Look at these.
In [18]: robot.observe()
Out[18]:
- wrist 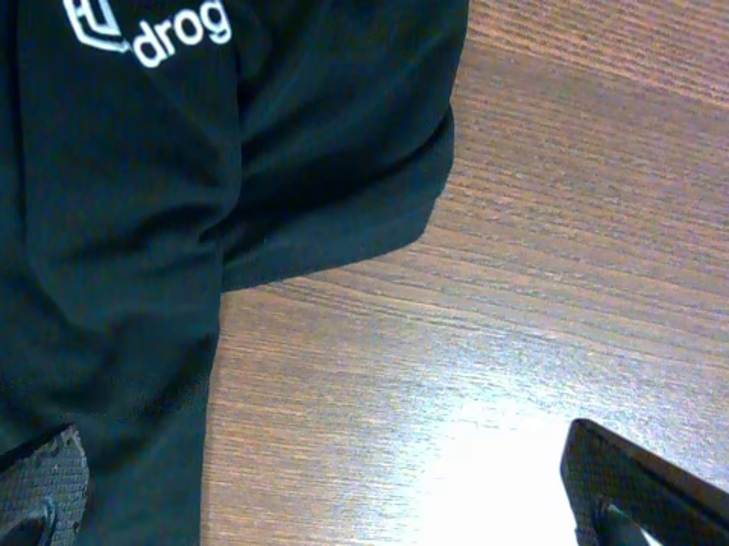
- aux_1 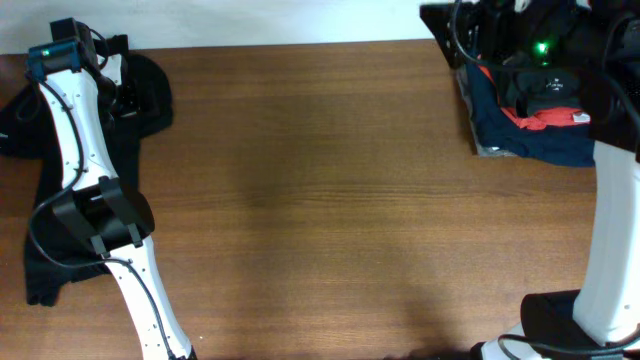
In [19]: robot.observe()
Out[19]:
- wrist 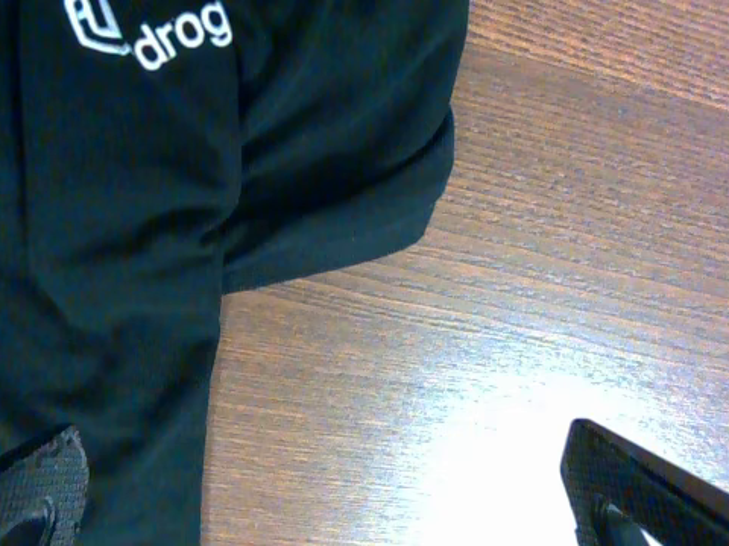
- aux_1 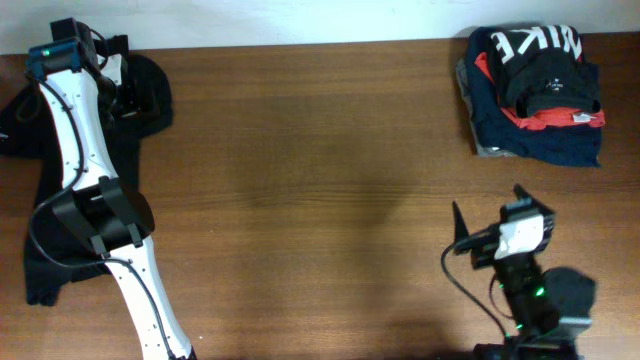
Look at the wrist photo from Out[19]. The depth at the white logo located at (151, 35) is 13.8 cm.
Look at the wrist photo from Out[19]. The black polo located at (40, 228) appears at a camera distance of 14.3 cm.
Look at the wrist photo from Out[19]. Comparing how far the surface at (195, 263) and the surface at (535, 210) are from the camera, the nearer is the surface at (195, 263).
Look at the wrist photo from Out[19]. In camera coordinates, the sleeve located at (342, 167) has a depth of 16.2 cm.
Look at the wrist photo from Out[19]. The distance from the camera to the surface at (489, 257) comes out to 19.4 cm.
